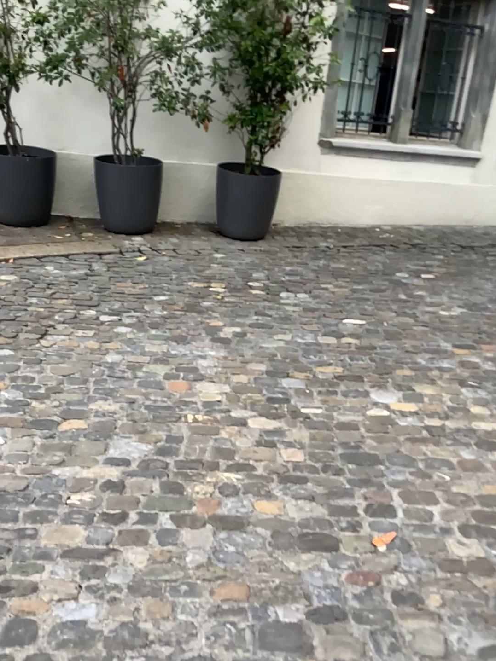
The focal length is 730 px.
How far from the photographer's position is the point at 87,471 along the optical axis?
95.7 inches

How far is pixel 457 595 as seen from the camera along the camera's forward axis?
195cm

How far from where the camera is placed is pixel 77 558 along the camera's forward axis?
2000 millimetres

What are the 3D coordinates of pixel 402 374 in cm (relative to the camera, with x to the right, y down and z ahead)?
(73, 21, 343)

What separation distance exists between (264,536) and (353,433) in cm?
80

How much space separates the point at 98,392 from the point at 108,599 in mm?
1282

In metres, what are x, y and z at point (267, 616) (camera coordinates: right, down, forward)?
(0.05, 0.73, 1.82)

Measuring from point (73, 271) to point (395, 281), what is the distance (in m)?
2.15

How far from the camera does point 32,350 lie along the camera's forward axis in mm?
3413

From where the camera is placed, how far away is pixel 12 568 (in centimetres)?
194

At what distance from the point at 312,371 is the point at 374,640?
1.72 m

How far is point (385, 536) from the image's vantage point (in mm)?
2185

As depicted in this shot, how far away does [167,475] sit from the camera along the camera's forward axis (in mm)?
2447

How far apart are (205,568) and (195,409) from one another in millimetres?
1005

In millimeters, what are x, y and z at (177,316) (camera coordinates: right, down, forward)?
(-385, -77, 4013)

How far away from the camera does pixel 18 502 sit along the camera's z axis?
7.35 feet

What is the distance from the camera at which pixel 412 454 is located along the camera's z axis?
8.87 feet
